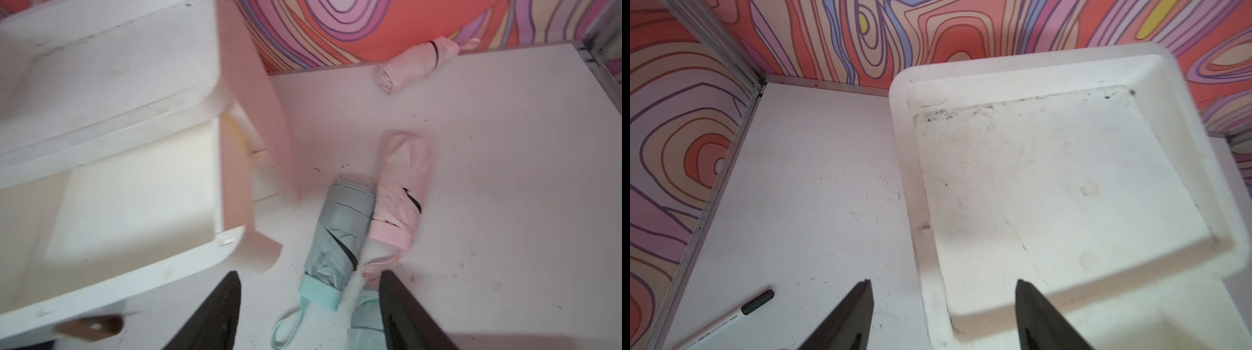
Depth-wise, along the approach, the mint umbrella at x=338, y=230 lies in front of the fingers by 0.177 m.
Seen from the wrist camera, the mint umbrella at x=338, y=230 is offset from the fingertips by 0.035 m to the right.
